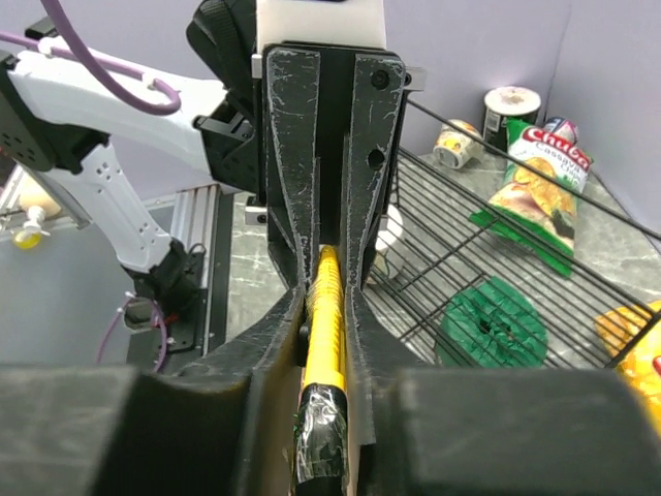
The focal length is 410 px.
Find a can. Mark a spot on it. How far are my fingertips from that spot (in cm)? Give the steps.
Where the fingertips would meet: at (323, 296), depth ≈ 14.9 cm
Can: at (559, 126), depth ≈ 75.9 cm
Ahead = object depth − fingertip depth = 75.9 − 14.9 = 61.0 cm
Right of the fingertips ≈ 42.2 cm
Down from the fingertips ≈ -24.3 cm
Total distance = √(ahead² + right² + down²) = √(61.0² + 42.2² + (-24.3)²) = 78.1 cm
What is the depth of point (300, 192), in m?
0.171
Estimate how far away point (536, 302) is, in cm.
60.7
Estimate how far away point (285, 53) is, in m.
0.163
